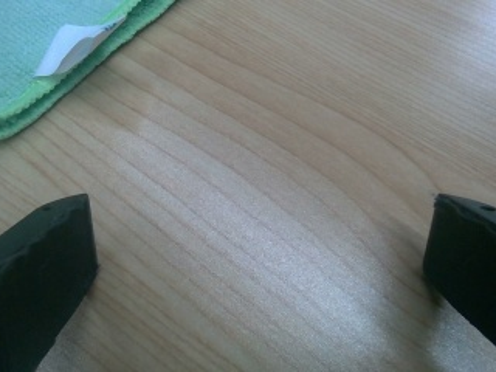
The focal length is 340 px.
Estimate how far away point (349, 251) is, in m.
0.10
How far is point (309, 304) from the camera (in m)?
0.09
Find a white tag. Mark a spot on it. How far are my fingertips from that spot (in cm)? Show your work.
Where the fingertips would meet: at (255, 211), depth ≈ 11.2 cm
White tag: at (73, 45), depth ≈ 11.4 cm
Forward = object depth − fingertip depth = 11.4 − 11.2 = 0.2 cm
Right of the fingertips ≈ -6.2 cm
Down from the fingertips ≈ -5.6 cm
Distance = √(forward² + right² + down²) = √(0.2² + (-6.2)² + (-5.6)²) = 8.4 cm
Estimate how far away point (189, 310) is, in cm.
9.2
